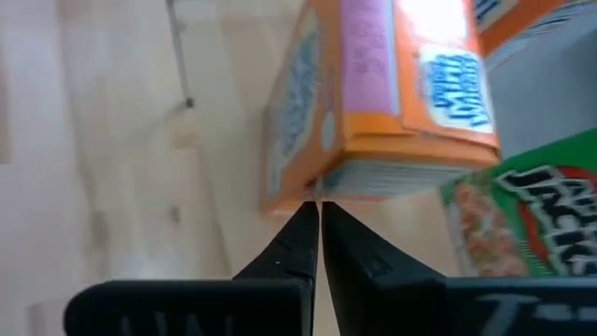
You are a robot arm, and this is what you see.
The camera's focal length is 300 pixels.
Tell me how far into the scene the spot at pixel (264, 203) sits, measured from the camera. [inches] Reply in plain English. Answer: The spot at pixel (264, 203) sits about 6.7 in away.
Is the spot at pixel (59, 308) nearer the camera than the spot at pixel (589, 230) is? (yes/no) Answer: No.
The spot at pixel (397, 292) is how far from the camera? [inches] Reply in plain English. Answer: I'd estimate 1.8 in.
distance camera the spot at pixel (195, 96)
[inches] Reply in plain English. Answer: Roughly 7.3 in from the viewpoint.
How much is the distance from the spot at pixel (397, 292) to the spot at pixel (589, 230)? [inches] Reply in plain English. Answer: Best guess: 5.3 in.
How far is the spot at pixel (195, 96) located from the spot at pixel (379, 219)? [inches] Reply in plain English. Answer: Roughly 5.4 in.
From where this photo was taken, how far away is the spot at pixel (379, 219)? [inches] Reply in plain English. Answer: 7.6 in or so.
